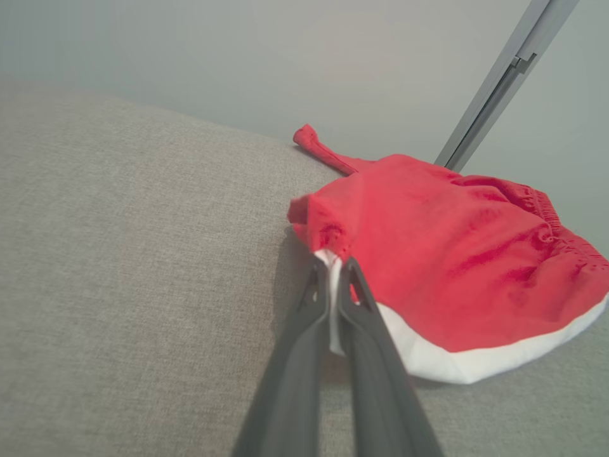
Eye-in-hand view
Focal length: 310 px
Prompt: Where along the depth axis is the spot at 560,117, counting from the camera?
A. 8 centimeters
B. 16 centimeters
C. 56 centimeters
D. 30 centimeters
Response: C

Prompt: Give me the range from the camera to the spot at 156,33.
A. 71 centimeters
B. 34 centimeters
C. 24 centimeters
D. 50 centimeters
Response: D

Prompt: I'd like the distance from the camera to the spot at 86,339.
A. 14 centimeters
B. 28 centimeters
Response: A

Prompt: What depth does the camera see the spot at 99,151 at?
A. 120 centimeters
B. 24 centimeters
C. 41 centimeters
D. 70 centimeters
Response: B

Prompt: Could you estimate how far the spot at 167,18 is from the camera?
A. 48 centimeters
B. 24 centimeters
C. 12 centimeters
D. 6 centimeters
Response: A

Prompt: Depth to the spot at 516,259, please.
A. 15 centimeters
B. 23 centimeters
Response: B

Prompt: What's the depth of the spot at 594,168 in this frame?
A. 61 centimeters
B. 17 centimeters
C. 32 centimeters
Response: A

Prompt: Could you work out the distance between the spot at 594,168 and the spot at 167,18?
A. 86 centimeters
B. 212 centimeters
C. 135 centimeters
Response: A

